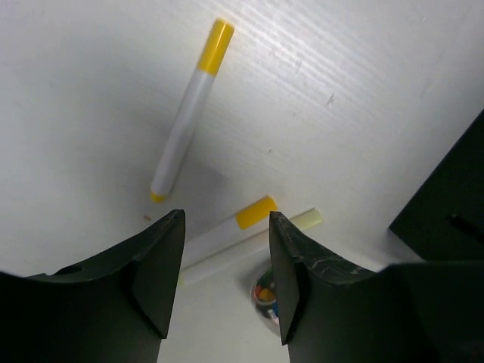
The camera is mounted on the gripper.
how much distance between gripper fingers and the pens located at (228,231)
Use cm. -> 7.8 cm
